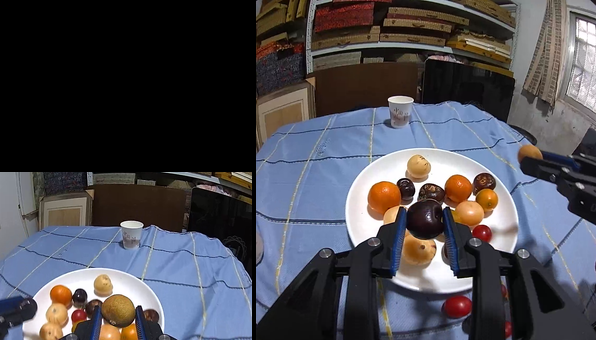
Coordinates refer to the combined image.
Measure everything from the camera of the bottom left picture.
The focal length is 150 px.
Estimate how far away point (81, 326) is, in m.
0.090
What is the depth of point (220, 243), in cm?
51.4
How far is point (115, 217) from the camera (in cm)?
129.2
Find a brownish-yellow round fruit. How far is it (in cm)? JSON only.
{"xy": [118, 311], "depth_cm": 11.1}
